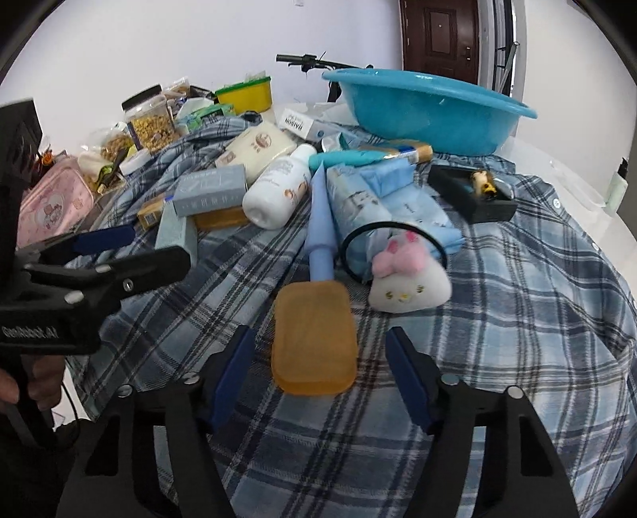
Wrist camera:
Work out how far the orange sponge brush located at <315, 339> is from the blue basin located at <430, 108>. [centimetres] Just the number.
25.0

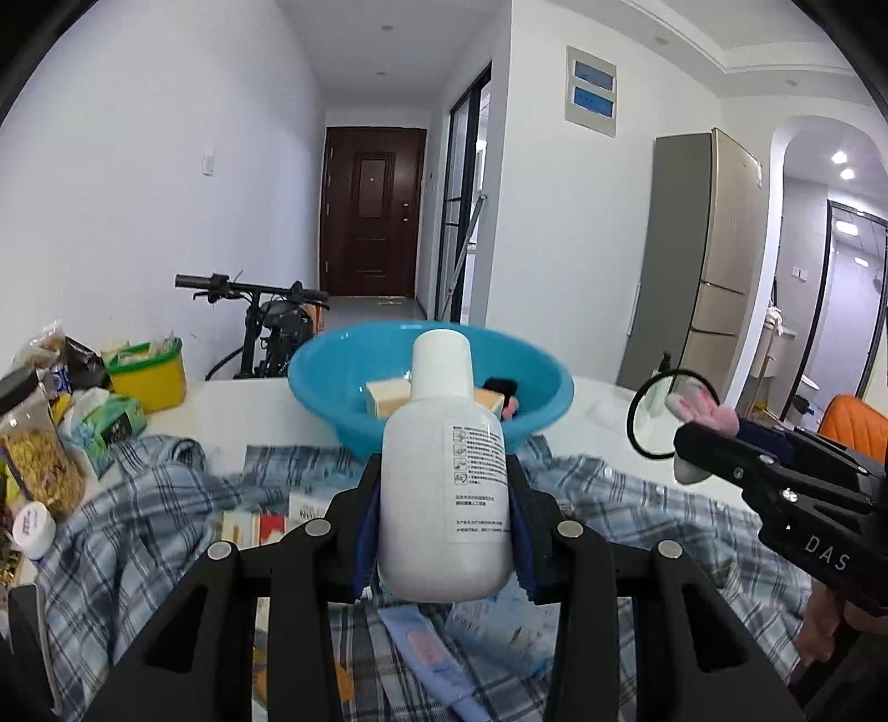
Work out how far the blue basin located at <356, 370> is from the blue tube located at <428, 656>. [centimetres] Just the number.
38.6

